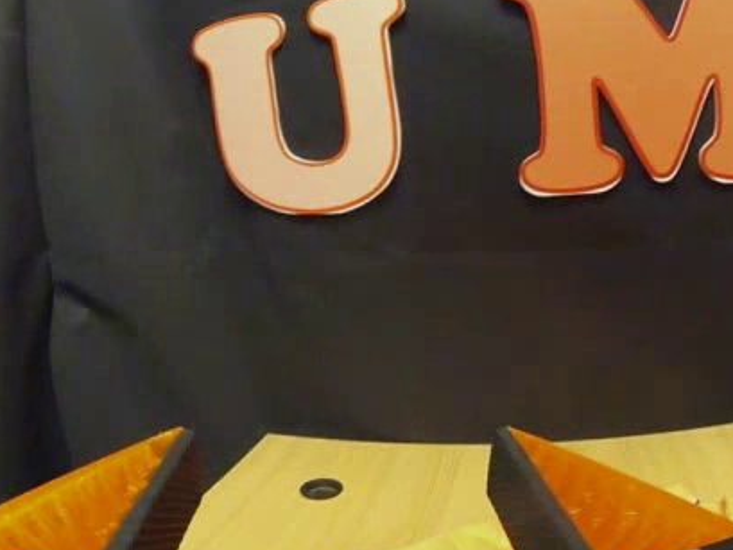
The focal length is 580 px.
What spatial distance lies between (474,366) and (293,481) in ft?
0.981

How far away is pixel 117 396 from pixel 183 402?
11.2 centimetres

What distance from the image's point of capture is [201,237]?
837 millimetres

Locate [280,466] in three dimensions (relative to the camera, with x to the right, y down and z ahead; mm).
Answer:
(-117, 311, 766)

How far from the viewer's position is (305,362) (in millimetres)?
837

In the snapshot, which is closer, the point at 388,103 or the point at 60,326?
the point at 388,103

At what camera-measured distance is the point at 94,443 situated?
2.725 feet

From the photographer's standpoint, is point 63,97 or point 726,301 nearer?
point 726,301

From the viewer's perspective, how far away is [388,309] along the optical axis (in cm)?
77.6

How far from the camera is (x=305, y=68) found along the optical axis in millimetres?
707

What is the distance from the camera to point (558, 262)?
0.697 m

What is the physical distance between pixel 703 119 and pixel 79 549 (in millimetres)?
720

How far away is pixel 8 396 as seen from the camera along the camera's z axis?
733 millimetres

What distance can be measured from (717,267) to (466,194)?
35.2 cm

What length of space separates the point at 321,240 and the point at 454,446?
385mm

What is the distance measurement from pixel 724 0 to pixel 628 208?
12.74 inches

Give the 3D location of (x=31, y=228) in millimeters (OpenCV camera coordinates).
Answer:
(-539, -69, 811)

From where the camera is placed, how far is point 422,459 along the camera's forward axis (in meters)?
0.759

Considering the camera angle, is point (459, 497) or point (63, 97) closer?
point (459, 497)

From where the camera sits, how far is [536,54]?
24.50 inches

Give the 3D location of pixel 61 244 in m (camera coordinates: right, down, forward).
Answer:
(-0.507, -0.044, 0.861)
